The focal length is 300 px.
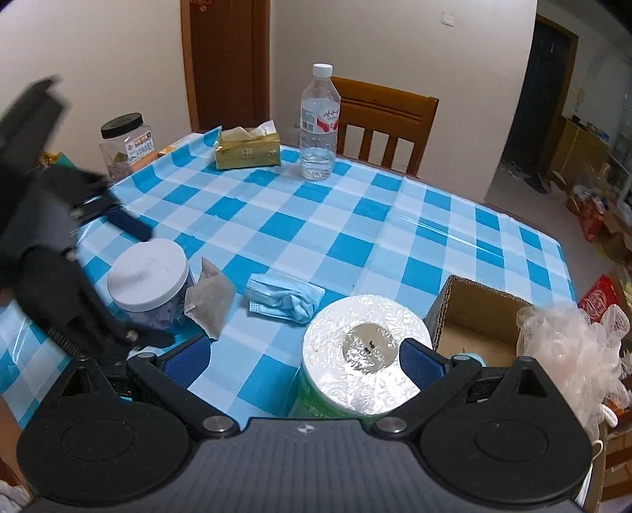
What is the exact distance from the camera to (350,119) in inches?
32.53

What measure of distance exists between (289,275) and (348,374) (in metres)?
0.205

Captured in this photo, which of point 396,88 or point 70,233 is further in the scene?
point 396,88

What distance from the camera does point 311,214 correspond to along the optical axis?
46.4 centimetres

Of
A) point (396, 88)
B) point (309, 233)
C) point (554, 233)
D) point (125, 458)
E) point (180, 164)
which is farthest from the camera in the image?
point (554, 233)

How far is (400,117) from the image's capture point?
751mm

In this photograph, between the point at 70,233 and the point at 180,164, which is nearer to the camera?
the point at 70,233

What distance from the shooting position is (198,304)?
0.286 meters

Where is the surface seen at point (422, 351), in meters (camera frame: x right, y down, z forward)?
(0.050, 0.036, 0.118)

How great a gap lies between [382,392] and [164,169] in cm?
59.8

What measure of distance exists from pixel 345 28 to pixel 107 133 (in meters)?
1.780

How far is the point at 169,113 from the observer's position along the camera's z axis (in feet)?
4.058

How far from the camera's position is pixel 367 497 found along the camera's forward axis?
0.040 m

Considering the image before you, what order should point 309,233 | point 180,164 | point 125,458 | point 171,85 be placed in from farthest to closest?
point 171,85 → point 180,164 → point 309,233 → point 125,458

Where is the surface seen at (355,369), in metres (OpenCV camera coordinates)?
(0.033, 0.067, 0.191)

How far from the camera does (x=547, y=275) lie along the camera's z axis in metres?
0.396

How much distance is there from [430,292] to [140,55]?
1453mm

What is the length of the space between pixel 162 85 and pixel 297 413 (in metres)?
1.516

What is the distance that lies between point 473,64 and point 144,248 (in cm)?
197.6

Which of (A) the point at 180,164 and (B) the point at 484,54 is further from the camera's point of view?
(B) the point at 484,54

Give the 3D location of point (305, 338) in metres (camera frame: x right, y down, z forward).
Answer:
(-0.001, 0.048, 0.206)

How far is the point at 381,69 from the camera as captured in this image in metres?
1.553

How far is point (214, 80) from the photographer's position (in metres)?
1.847
